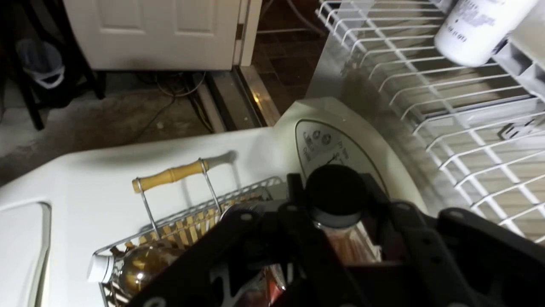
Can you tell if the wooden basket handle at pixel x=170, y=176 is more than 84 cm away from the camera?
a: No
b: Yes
a: No
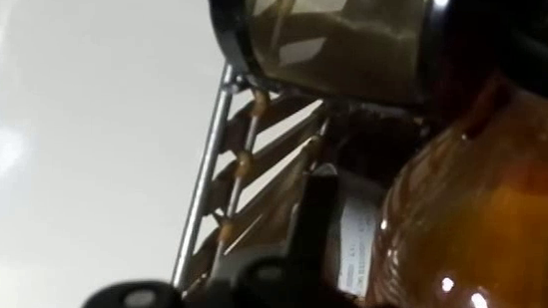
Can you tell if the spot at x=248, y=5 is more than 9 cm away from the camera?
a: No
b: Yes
b: Yes
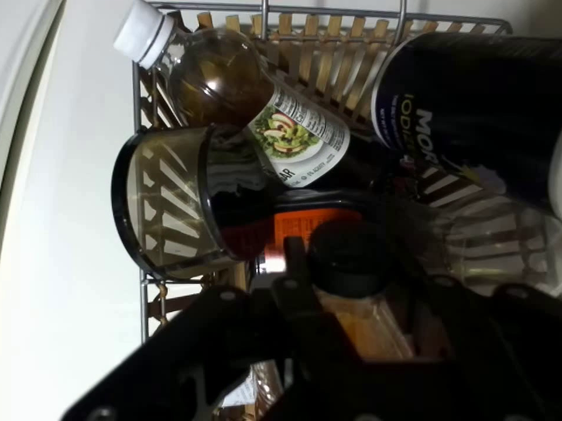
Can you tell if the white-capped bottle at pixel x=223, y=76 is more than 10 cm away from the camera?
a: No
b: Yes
b: Yes
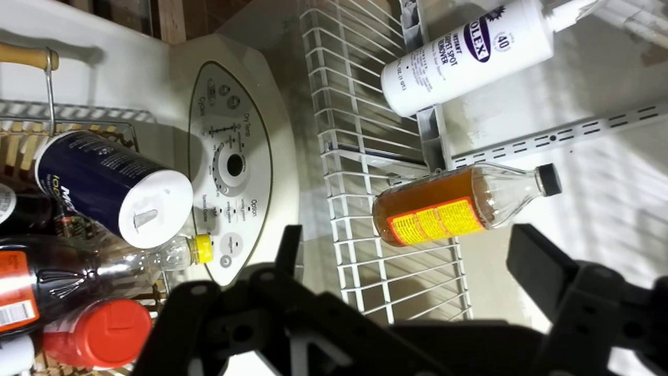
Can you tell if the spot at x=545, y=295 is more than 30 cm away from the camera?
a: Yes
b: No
b: No
